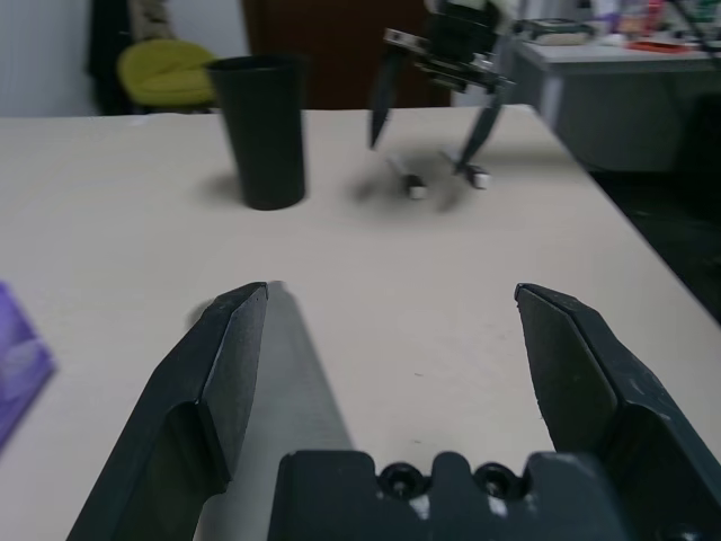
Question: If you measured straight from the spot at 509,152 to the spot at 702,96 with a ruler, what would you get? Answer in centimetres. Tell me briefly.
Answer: Just about 194.6 centimetres.

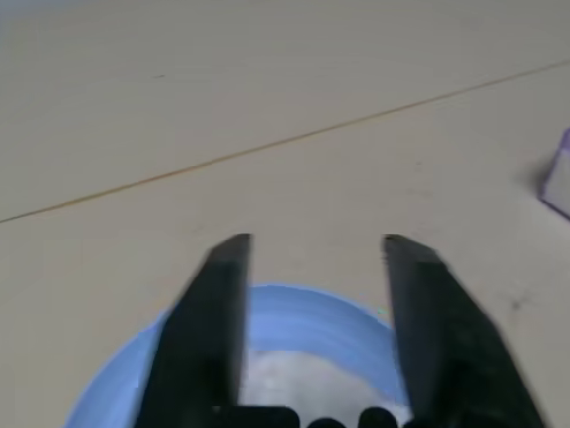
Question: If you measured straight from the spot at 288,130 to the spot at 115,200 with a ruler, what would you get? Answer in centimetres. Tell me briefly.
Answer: Just about 17.6 centimetres.

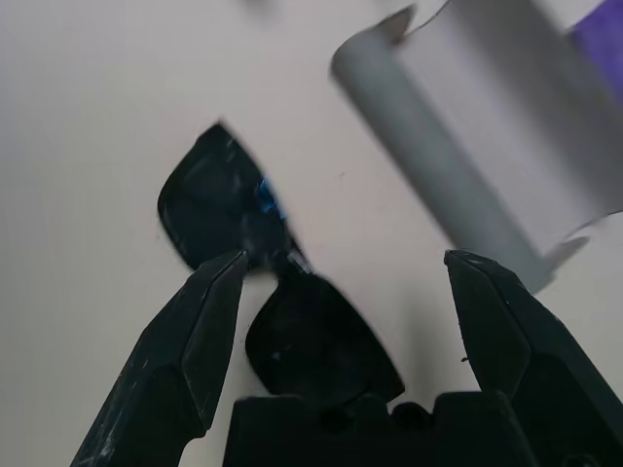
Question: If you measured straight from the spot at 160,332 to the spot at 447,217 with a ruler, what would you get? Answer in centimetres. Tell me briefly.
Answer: Just about 15.4 centimetres.

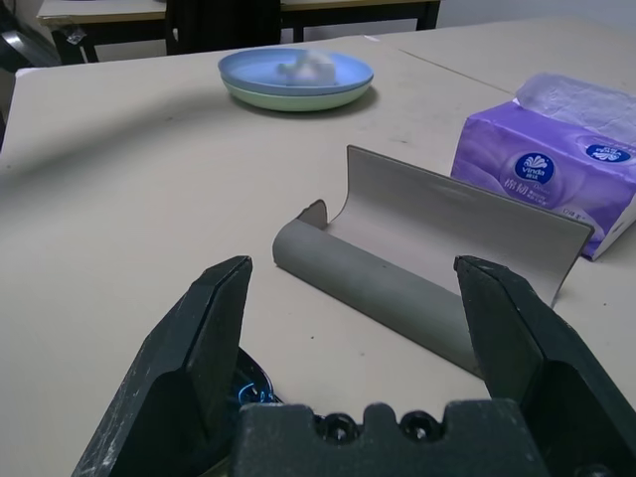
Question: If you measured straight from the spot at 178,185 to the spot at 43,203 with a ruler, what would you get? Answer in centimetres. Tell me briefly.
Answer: Just about 10.0 centimetres.

